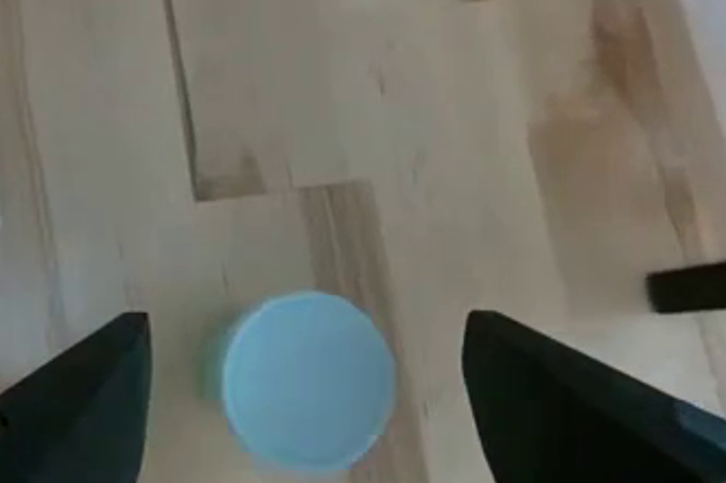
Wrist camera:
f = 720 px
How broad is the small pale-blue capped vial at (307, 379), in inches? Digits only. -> 1.0
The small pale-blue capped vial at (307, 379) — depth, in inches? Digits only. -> 4.1
